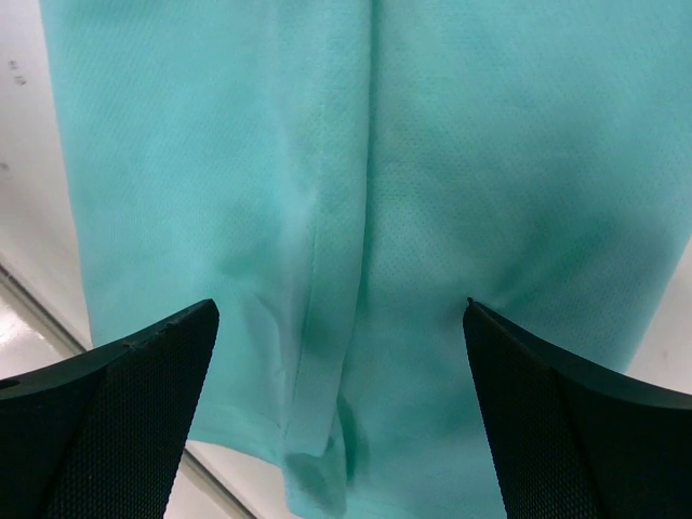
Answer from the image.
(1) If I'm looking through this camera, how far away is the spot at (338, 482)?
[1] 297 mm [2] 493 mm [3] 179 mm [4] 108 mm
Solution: [3] 179 mm
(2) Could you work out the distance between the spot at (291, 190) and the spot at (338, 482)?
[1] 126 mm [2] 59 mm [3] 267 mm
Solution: [1] 126 mm
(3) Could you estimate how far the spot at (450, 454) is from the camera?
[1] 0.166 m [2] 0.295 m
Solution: [1] 0.166 m
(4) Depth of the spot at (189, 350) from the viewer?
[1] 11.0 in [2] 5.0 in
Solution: [2] 5.0 in
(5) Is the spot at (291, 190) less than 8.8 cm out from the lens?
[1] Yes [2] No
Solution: [2] No
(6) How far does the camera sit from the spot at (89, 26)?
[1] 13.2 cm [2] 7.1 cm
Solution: [1] 13.2 cm
